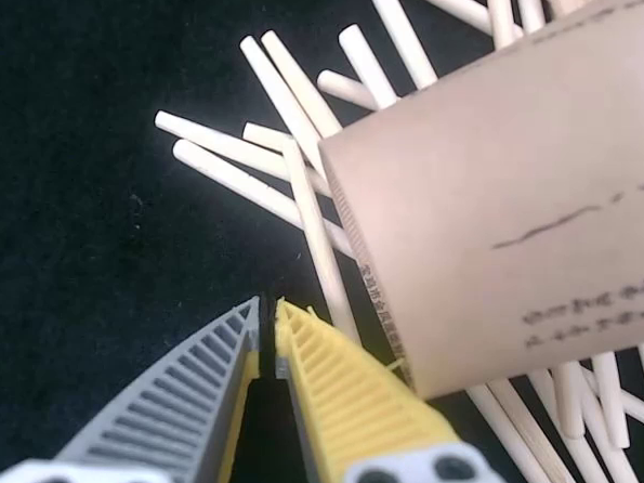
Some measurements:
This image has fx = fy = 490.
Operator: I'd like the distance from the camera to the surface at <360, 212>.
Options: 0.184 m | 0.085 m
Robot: 0.085 m
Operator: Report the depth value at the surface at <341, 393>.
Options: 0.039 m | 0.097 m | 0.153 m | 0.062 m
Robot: 0.097 m
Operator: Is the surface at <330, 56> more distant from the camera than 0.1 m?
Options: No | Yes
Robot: Yes
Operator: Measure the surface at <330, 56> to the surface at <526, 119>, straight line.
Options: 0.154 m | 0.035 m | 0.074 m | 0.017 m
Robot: 0.074 m
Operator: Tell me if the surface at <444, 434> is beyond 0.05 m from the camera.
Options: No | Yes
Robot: Yes
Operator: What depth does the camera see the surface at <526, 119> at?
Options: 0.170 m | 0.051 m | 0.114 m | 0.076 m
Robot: 0.076 m
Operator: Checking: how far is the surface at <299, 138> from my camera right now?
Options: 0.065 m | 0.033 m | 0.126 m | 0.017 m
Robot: 0.126 m
